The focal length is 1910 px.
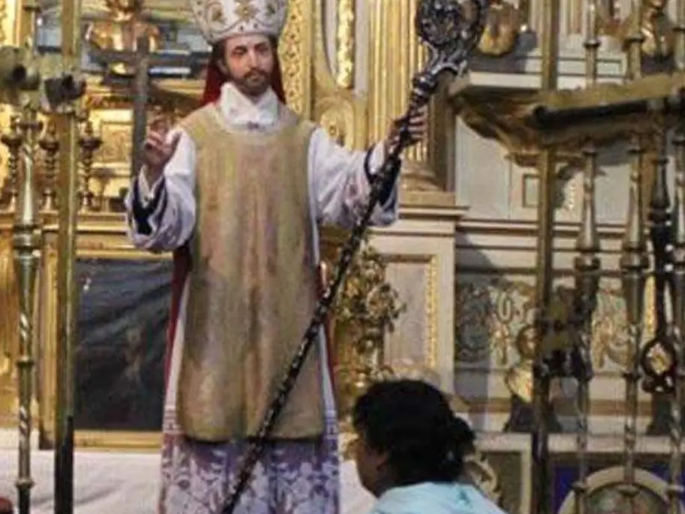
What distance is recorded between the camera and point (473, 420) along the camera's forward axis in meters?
9.38

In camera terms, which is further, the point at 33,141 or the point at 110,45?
the point at 110,45

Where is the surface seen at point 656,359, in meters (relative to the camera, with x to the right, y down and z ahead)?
(1.43, 0.47, 8.77)

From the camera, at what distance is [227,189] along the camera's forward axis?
4.91m

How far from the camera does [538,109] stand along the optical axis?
5.71 meters

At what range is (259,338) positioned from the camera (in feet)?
15.9

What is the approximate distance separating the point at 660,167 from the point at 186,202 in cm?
152

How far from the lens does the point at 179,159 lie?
16.0ft

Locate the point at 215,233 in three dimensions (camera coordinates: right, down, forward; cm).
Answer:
(-33, -6, 489)

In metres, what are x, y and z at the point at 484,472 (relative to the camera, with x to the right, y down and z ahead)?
(0.61, 0.92, 8.22)

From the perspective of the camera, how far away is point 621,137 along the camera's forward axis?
18.5 feet

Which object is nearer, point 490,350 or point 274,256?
point 274,256

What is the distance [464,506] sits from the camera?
10.0ft

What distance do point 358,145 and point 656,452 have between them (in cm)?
222

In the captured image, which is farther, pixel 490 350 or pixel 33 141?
pixel 490 350

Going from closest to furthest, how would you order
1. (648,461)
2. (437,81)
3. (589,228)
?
(437,81)
(589,228)
(648,461)

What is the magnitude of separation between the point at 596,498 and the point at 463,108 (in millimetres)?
2170

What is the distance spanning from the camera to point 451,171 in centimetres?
969

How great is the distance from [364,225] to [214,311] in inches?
17.5

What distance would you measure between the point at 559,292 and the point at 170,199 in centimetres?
147

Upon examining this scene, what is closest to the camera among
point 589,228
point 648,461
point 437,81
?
point 437,81

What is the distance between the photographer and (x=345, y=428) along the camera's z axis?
27.8 ft

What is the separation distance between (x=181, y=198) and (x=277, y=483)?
0.76m
